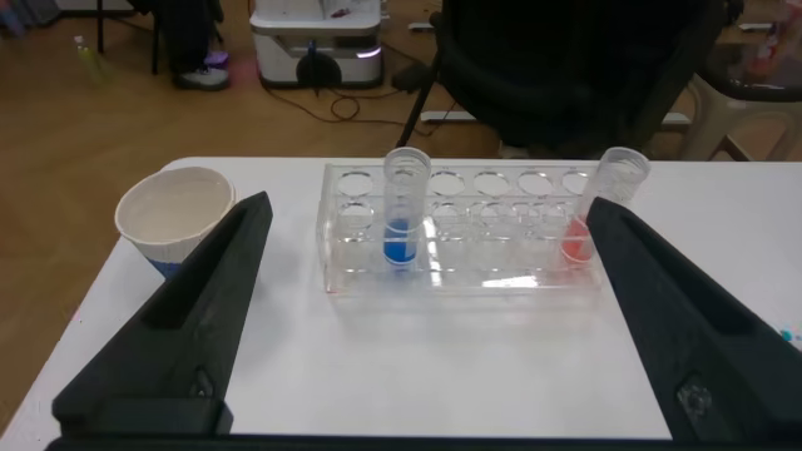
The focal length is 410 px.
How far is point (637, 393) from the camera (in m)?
0.286
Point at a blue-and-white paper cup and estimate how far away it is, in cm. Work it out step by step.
Pixel: (174, 219)
Edge pixels: (135, 247), (208, 168)
Size in pixels = √((208 − 135)² + (247 − 168)²) = 108 px
True size ≈ 7.8 cm
Depth = focal length × true size / size in pixels = 410 × 7.8 / 108 = 29.6 cm
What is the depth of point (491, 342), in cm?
31.0
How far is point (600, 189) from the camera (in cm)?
27.9
